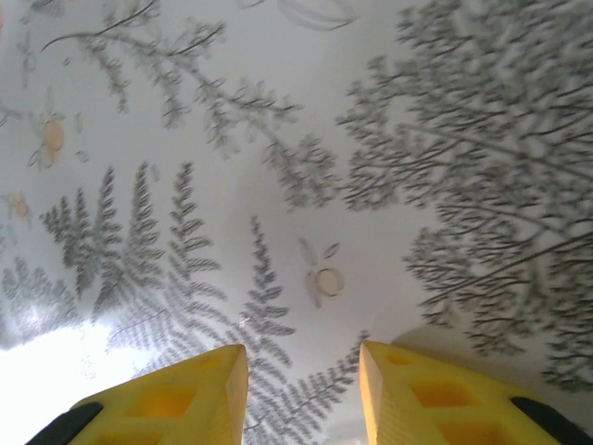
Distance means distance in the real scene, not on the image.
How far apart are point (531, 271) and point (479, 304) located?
1.3 cm

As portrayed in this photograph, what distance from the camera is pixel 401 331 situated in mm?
89

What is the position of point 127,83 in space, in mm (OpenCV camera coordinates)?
(-57, -46, 119)

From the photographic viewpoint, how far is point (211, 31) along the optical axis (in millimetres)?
101

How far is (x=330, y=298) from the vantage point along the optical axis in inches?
3.80

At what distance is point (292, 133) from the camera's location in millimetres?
94

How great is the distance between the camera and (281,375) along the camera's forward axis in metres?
0.108

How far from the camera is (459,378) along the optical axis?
0.070m

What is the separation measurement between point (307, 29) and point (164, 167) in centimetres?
6.2

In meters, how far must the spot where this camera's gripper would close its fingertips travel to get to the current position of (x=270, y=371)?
0.022

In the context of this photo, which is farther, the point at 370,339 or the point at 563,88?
the point at 370,339

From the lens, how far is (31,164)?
154 millimetres

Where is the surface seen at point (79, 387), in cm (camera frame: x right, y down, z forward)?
(-10.1, 7.6, 16.3)

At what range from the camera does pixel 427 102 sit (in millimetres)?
78

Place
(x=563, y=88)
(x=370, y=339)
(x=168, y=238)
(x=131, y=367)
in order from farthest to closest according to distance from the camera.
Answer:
(x=131, y=367)
(x=168, y=238)
(x=370, y=339)
(x=563, y=88)

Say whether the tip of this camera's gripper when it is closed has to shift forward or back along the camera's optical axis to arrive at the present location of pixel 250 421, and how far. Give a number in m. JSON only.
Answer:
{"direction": "forward", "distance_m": 0.024}

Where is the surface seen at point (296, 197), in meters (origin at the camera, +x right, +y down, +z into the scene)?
(-0.001, -0.007, 0.097)

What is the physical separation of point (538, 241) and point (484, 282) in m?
0.014

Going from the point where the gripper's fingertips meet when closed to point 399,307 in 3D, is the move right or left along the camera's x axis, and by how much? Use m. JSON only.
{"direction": "right", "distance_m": 0.023}

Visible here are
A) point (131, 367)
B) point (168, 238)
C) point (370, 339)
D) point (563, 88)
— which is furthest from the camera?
point (131, 367)

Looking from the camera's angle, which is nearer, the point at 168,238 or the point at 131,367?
the point at 168,238

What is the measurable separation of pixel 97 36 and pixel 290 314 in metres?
0.114

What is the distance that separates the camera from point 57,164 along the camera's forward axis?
5.69 inches

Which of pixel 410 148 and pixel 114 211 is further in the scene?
pixel 114 211

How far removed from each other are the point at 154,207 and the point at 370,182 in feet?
0.247

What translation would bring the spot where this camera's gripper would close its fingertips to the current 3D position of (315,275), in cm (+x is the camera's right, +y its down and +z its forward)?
(0.3, -2.1, 0.4)

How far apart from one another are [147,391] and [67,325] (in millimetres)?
118
